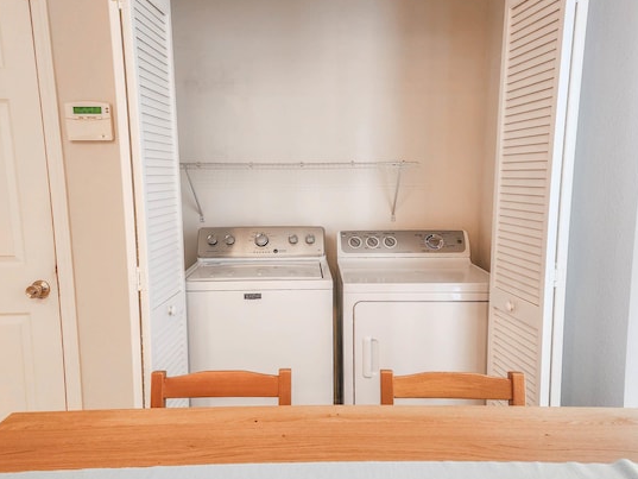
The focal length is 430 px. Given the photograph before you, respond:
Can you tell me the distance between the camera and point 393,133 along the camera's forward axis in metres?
2.60

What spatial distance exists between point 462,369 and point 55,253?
1909mm

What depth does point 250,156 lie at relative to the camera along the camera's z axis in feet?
8.48

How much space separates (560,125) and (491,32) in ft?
4.28

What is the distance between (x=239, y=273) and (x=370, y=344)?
2.40 ft

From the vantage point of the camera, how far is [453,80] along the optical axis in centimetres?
256

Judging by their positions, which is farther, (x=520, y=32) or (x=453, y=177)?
(x=453, y=177)

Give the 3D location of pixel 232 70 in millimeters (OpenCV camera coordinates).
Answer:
(-517, -996, 2524)

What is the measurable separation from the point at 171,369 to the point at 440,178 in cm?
185

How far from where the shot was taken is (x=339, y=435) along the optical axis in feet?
2.99

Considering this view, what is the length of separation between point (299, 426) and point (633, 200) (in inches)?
52.7

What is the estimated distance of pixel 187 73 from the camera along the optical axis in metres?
2.51

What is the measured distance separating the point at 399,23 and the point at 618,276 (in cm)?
179

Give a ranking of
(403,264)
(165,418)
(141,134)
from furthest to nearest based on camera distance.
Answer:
(403,264) > (141,134) > (165,418)

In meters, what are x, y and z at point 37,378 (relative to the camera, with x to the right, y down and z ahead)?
(-1.21, 0.60, 1.76)

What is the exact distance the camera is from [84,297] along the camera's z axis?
1742 mm

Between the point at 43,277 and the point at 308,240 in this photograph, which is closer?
the point at 43,277

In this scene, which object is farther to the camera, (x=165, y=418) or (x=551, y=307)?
(x=551, y=307)

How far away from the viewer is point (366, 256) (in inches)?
97.0

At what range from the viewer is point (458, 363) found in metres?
2.06

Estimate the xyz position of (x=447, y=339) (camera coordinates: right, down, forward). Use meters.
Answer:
(0.61, 0.48, 2.04)

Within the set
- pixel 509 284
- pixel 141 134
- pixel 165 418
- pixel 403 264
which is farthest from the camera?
pixel 403 264

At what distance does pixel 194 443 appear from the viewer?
88 cm
